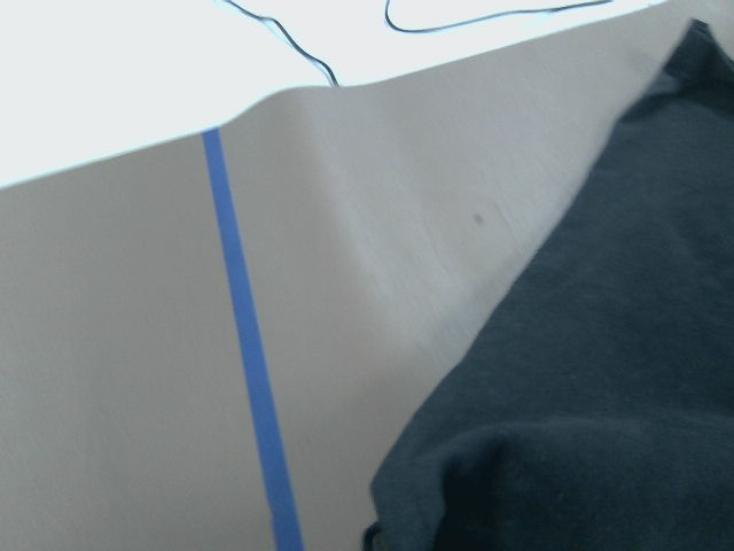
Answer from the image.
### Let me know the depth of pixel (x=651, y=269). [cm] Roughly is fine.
24 centimetres.

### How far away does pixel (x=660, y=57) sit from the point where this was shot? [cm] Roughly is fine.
32 centimetres.

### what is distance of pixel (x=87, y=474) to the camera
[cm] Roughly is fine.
23 centimetres.

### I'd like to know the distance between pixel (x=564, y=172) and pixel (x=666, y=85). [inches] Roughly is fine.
3 inches.

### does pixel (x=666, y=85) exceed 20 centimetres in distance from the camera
Yes.

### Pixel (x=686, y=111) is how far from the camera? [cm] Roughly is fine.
29 centimetres.

